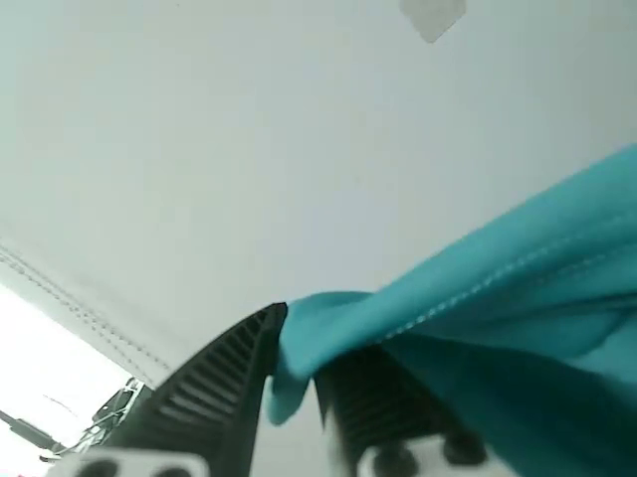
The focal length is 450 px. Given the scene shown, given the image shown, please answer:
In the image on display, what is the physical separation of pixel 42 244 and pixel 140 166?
144mm

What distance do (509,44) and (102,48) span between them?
0.399 metres

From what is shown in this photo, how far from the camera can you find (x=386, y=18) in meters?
0.434

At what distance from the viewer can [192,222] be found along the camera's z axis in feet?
1.579

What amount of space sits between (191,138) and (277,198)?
107 mm

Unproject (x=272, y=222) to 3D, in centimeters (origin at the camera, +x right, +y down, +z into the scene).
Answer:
(-4.0, -1.4, 47.6)

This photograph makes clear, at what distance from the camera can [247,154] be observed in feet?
1.529

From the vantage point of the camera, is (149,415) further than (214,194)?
No

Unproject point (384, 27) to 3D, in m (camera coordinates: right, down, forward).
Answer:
(0.071, -0.200, 0.435)

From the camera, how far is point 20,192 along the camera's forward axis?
0.491 metres

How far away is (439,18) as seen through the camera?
0.434m

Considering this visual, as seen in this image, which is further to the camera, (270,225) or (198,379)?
(270,225)

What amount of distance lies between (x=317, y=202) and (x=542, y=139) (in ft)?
0.764

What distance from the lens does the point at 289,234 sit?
47.7cm

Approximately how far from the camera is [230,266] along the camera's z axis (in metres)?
0.485

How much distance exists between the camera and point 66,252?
498 mm

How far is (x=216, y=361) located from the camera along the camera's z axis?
0.352 feet

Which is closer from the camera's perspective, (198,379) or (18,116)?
(198,379)

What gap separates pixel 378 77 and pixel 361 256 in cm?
18.2

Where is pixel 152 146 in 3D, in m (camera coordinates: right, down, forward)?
(-0.164, -0.092, 0.471)

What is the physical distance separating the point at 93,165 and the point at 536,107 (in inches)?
17.89
